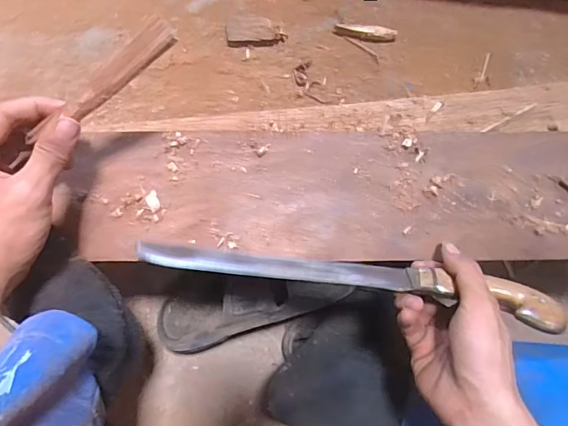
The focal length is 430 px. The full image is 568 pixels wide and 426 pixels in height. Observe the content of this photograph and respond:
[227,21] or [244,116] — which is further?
[227,21]

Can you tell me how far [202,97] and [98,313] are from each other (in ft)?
1.071

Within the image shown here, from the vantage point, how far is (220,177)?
380 millimetres

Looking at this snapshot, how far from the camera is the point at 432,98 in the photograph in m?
0.443

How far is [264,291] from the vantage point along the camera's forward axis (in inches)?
18.46

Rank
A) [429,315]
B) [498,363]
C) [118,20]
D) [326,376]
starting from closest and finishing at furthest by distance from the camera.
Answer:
[498,363] < [429,315] < [326,376] < [118,20]

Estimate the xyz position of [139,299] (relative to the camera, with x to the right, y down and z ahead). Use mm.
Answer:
(-193, 116, 578)

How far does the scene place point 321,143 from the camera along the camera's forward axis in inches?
14.89

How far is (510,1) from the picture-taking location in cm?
56.2

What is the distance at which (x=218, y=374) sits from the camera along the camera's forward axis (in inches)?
22.91

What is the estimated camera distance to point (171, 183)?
37.9 centimetres

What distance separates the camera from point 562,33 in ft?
1.885

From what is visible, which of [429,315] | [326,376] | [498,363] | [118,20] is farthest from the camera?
[118,20]

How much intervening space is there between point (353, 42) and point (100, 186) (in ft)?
1.223

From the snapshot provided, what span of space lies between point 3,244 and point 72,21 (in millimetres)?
410

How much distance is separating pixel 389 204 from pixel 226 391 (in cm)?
36.9

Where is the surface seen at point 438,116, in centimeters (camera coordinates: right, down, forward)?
(15.8, -9.8, 44.3)

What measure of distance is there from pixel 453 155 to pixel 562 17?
356 mm

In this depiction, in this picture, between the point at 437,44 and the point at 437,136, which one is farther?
the point at 437,44

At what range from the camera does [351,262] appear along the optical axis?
379mm

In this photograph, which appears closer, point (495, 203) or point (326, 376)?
point (495, 203)

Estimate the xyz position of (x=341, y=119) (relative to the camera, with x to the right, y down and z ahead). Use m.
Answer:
(0.059, -0.096, 0.443)

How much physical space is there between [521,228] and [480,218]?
0.037 metres
